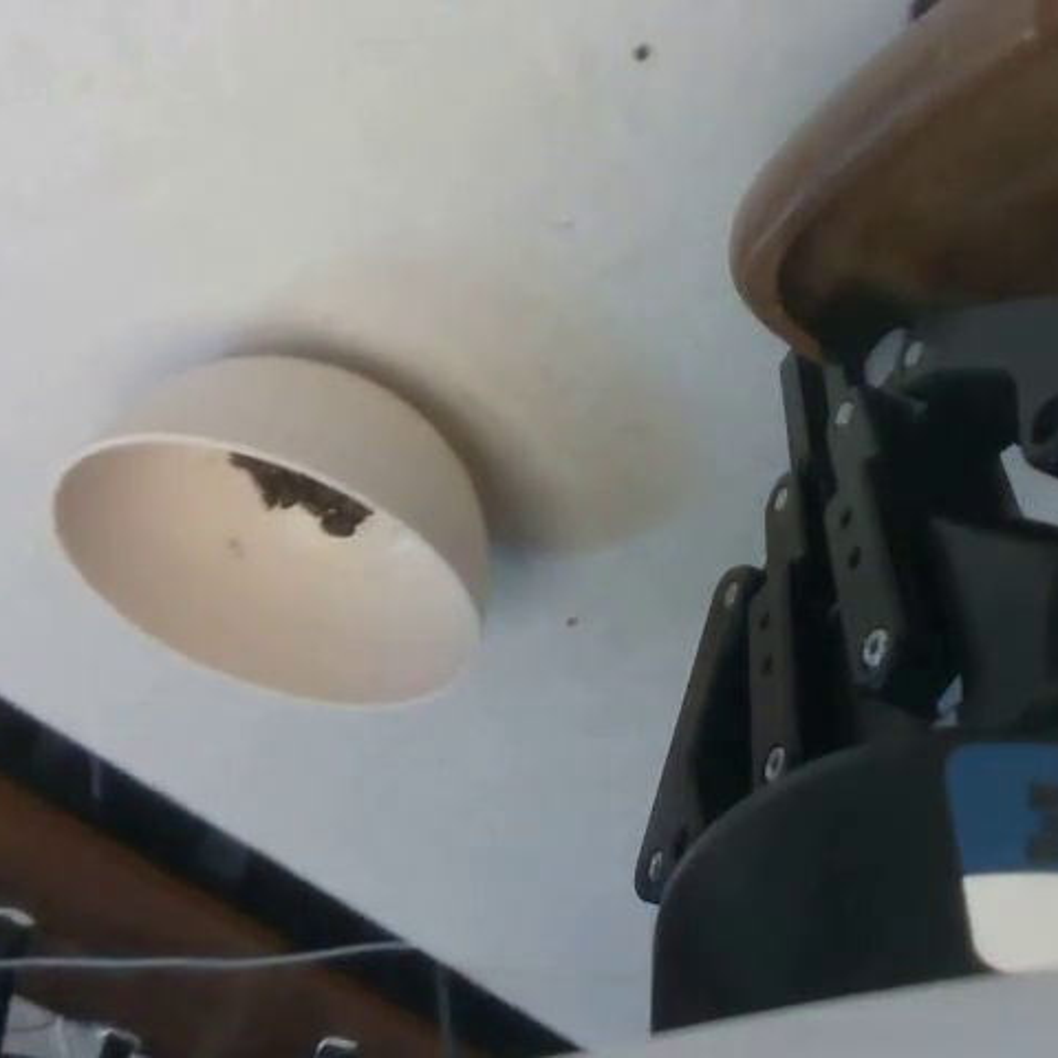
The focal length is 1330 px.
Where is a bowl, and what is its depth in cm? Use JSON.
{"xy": [274, 536], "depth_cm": 41.8}
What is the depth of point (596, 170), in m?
0.30
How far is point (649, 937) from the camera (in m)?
0.65
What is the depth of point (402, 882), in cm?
66.5
